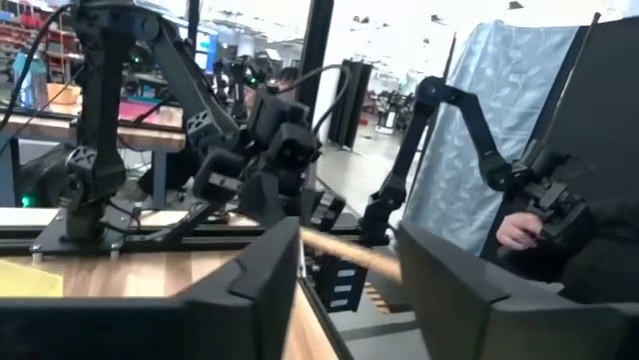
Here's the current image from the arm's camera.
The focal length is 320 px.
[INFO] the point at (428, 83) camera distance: 0.72 m
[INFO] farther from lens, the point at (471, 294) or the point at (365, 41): the point at (365, 41)
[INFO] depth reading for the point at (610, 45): 1.47 m
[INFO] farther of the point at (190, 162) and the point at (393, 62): the point at (393, 62)
